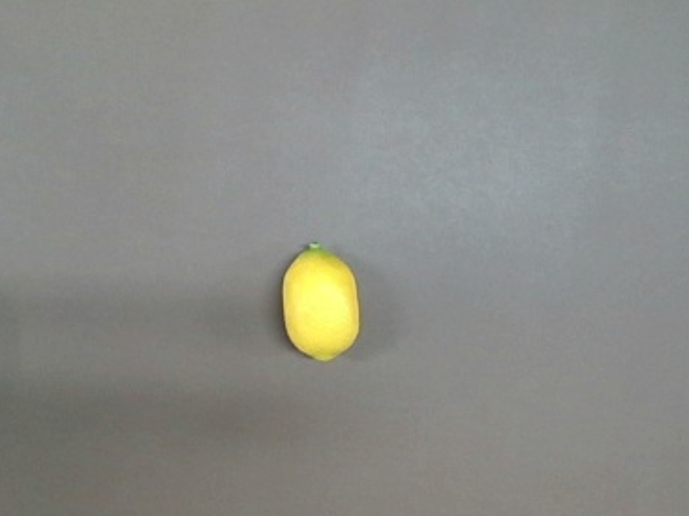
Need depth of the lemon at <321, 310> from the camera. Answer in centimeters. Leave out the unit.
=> 54.8
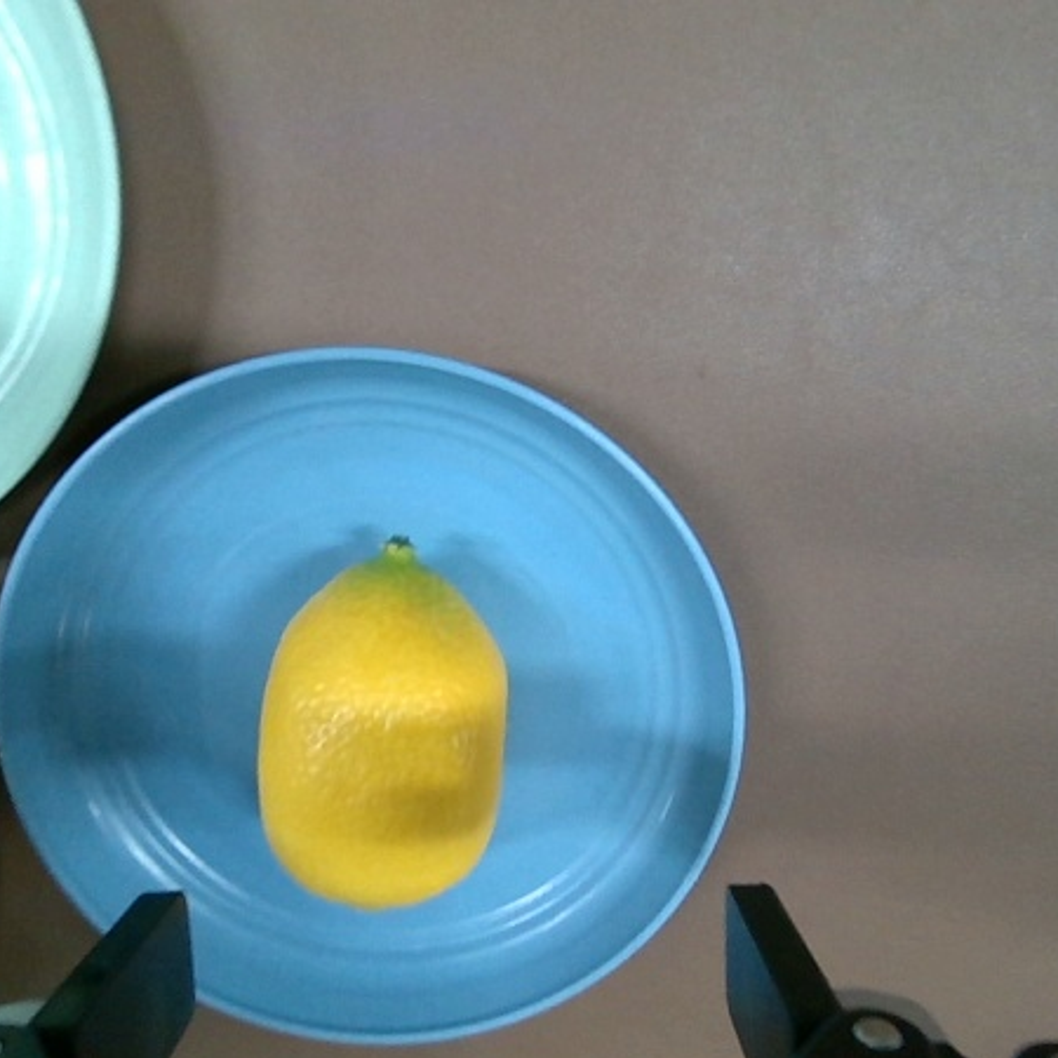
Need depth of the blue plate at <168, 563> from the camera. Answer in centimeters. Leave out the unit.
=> 24.1
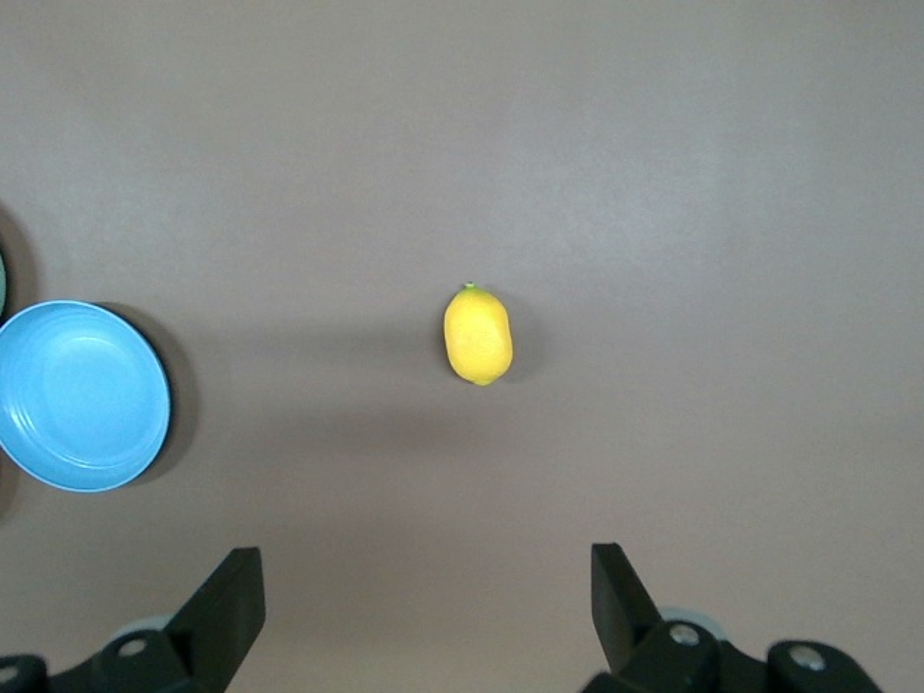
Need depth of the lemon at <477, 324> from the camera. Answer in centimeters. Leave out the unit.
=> 47.7
